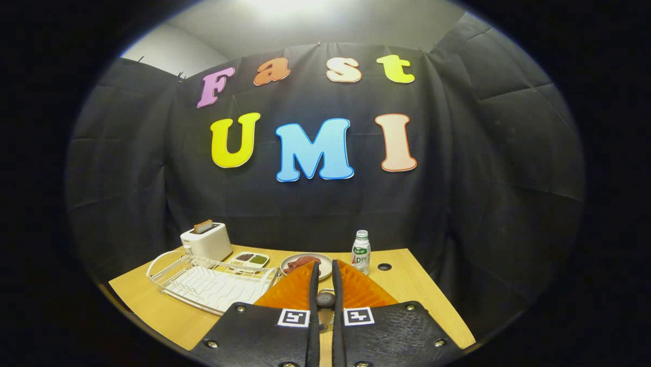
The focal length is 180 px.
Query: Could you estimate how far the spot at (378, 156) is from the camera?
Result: The spot at (378, 156) sits about 29.6 inches away.
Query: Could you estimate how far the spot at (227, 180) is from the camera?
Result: The spot at (227, 180) sits about 32.6 inches away.
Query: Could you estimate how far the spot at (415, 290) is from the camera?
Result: The spot at (415, 290) sits about 15.8 inches away.
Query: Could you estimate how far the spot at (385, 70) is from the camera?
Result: The spot at (385, 70) sits about 28.9 inches away.
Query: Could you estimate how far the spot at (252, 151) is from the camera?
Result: The spot at (252, 151) sits about 32.1 inches away.
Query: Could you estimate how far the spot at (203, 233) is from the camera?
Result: The spot at (203, 233) sits about 22.3 inches away.
